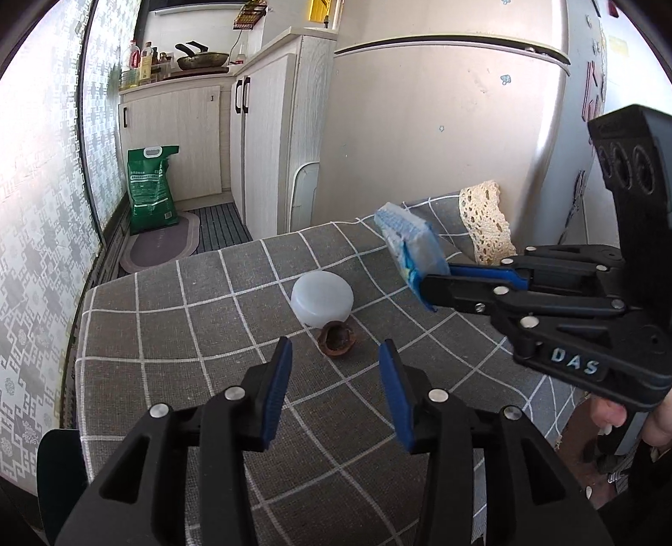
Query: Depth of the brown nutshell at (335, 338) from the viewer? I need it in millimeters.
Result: ~144 millimeters.
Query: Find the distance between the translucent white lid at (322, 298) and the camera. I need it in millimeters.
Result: ~158 millimeters.
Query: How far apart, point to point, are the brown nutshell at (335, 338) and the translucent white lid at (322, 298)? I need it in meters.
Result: ~0.027 meters.
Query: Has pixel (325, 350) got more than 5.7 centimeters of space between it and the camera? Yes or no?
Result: Yes.
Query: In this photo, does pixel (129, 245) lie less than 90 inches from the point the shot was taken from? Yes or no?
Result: Yes.
